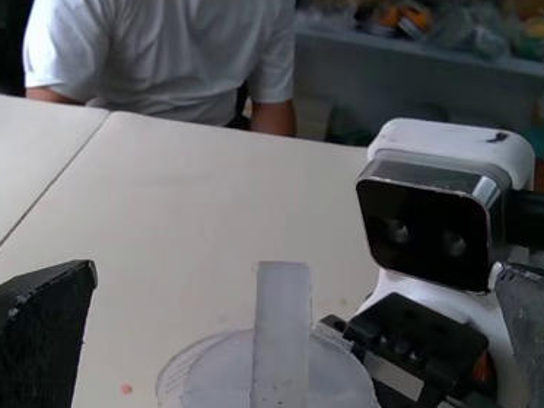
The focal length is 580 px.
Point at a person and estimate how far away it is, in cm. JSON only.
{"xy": [166, 3], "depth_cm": 91.6}
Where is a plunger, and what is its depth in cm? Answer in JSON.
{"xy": [280, 344], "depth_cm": 10.6}
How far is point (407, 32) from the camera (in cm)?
141.2
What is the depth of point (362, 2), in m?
1.43
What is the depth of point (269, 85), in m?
1.11
